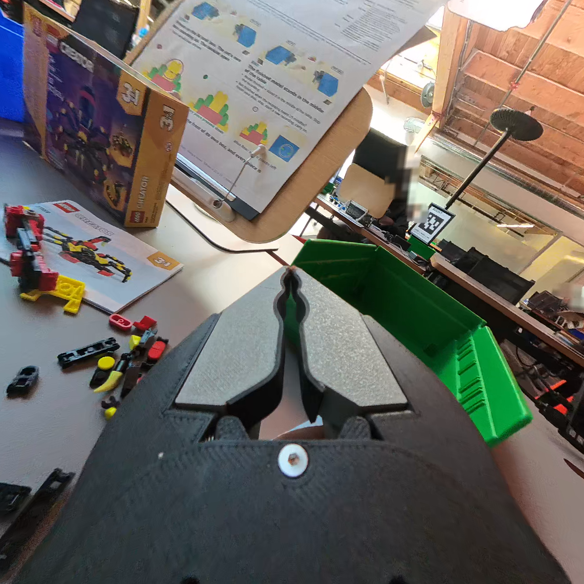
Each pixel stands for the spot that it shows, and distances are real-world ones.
Length of the straight line joining the spot at 112,58 and the spot at 502,328? Answer: Measured point to point, the spot at 112,58 and the spot at 502,328 are 77.2 in apart.
Guess how far the spot at 101,305 is from the lens. Answer: In this image, the depth of the spot at 101,305 is roughly 7.1 in.
For this image, determine the depth of the spot at 574,548. Answer: From where the picture was taken, the spot at 574,548 is about 7.8 in away.
In this picture, how far from the camera is the spot at 472,363? Answer: From where the picture was taken, the spot at 472,363 is about 11.4 in away.
Under 21 in from the camera, the spot at 112,58? Reply YES or NO. Answer: YES
